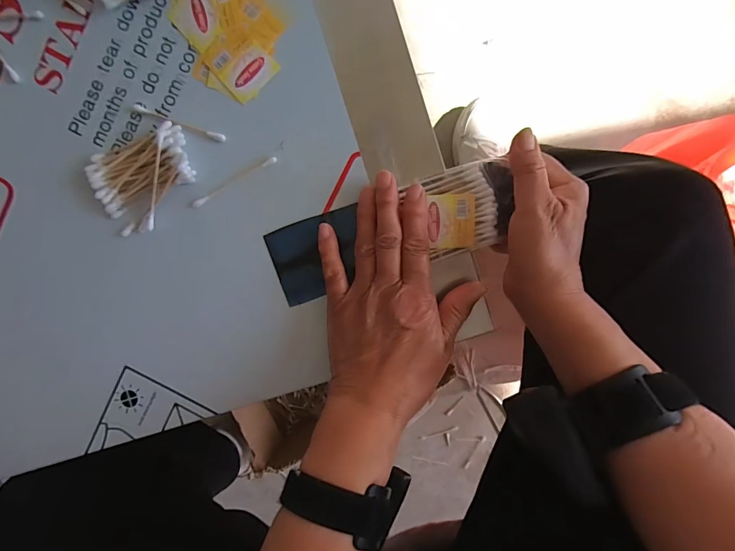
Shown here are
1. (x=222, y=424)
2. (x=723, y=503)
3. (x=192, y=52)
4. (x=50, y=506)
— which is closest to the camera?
(x=723, y=503)

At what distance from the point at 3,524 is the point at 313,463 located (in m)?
0.268

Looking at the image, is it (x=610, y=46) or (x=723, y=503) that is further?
(x=610, y=46)

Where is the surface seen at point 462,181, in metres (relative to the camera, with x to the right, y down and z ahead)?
(0.069, -0.068, 0.297)

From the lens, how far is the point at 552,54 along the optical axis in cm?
73.1

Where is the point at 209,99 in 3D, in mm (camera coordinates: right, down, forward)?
(-119, -133, 308)

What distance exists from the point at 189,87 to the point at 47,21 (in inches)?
4.60

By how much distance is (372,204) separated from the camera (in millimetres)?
295

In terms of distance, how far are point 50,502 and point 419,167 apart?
414 mm

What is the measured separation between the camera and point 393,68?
0.986ft

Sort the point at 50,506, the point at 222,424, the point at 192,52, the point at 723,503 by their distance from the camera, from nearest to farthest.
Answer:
the point at 723,503
the point at 192,52
the point at 50,506
the point at 222,424

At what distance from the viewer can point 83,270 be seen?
1.347 ft

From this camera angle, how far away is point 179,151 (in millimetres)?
306

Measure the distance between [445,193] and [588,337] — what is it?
135 millimetres

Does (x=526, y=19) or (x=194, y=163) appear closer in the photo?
(x=194, y=163)

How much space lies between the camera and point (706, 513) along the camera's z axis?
209 mm

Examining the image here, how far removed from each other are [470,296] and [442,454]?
588mm

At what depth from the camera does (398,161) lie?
30.6 cm

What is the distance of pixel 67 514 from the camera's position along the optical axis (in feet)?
1.181

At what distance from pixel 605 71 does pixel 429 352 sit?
28.83 inches

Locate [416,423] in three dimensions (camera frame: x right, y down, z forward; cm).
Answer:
(9.5, 28.5, 78.6)

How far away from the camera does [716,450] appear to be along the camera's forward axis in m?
0.214

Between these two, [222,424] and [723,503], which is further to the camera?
[222,424]
